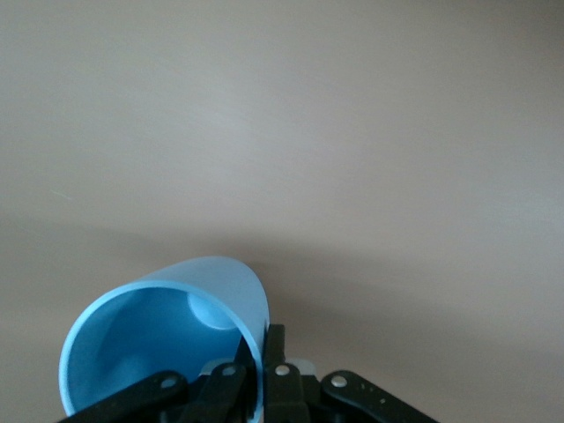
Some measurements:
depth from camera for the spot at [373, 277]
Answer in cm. The depth is 30.4 cm.
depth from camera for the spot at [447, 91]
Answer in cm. The depth is 29.0 cm.
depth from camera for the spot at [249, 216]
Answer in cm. The depth is 28.8 cm.
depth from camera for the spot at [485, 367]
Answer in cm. The depth is 32.4 cm.
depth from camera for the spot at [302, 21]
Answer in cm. The depth is 27.3 cm.
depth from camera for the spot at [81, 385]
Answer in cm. The depth is 13.1 cm.
